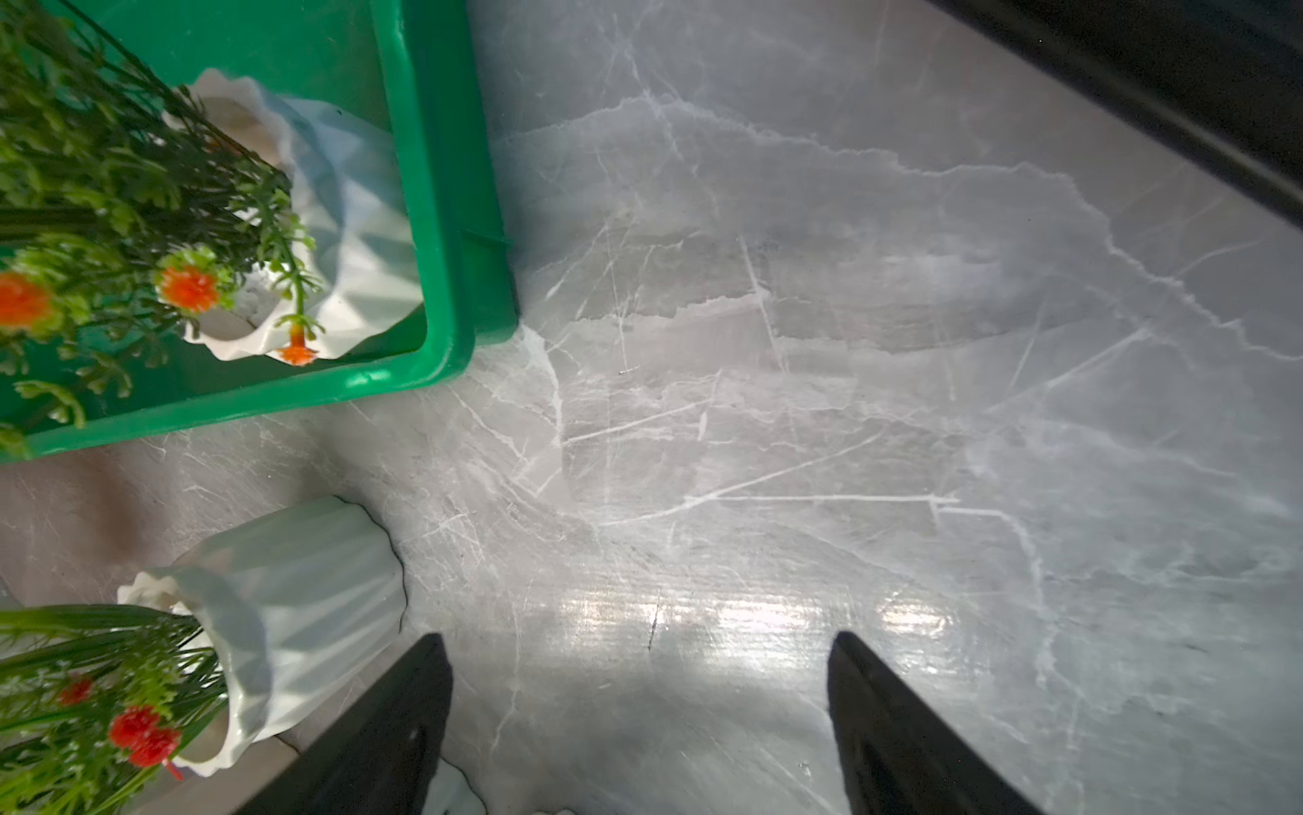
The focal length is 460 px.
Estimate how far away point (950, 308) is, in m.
0.16
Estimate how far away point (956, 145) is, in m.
0.15
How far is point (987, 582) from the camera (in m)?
0.16
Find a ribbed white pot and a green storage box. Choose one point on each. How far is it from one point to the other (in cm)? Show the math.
Ribbed white pot: at (292, 587), depth ≈ 20.3 cm
Green storage box: at (355, 55), depth ≈ 21.8 cm
Offset in the image plane ≈ 23.2 cm
Depth offset = 21.8 − 20.3 = 1.5 cm
Total distance = √(offset in the image plane² + depth offset²) = √(23.2² + 1.5²) = 23.2 cm
